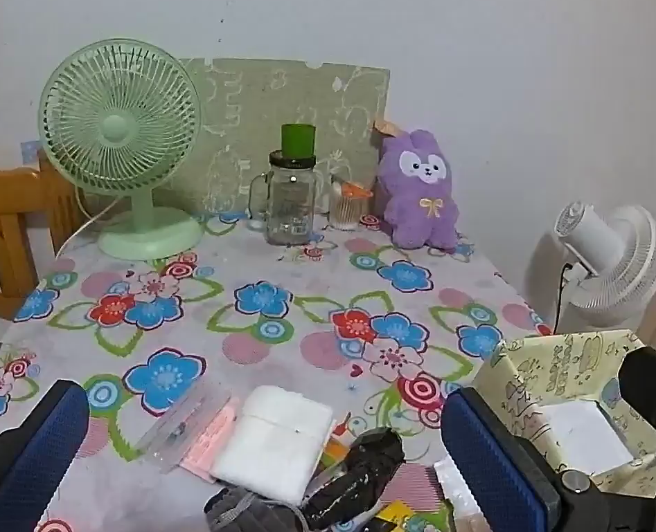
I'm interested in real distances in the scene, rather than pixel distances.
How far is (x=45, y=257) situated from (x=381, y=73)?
75.8 cm

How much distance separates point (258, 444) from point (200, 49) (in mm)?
629

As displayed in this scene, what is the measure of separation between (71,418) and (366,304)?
488 millimetres

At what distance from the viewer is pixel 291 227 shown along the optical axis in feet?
2.21

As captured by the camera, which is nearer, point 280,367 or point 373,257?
point 280,367

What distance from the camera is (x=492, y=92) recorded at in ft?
2.53

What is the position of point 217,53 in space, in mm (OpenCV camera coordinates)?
(-178, -364, 645)

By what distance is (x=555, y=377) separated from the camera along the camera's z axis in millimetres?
372

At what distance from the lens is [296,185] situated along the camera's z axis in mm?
646

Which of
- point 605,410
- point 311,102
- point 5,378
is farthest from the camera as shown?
point 311,102

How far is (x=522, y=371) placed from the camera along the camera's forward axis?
14.23 inches

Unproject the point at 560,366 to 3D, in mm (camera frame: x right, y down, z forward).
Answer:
(231, 96, 367)

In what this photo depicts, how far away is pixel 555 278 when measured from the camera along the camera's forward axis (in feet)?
3.42

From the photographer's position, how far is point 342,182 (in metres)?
0.76

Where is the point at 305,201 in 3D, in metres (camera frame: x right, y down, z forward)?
(-0.035, -0.100, 0.661)

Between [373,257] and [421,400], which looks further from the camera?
[373,257]

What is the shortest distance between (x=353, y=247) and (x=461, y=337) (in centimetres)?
25.6

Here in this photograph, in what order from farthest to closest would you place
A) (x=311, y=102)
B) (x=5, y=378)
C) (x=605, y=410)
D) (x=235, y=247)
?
(x=311, y=102)
(x=235, y=247)
(x=605, y=410)
(x=5, y=378)

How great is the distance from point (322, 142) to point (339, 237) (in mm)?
184

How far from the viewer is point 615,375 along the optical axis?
15.12 inches

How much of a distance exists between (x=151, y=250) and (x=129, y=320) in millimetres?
168

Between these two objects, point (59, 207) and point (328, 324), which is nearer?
point (328, 324)

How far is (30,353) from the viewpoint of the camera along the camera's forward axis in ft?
1.26
